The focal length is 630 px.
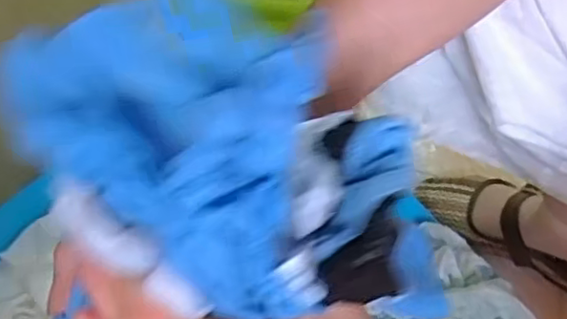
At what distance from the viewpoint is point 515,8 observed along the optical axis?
37.6cm

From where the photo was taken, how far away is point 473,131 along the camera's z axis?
58.3 centimetres

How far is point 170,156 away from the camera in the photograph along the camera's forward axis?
221mm

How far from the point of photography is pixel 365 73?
33.9cm

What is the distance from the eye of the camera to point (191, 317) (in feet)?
0.745

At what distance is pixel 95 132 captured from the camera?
217 millimetres

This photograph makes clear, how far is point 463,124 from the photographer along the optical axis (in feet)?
1.900

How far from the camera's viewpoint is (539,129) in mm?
421

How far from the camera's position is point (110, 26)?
0.212 metres
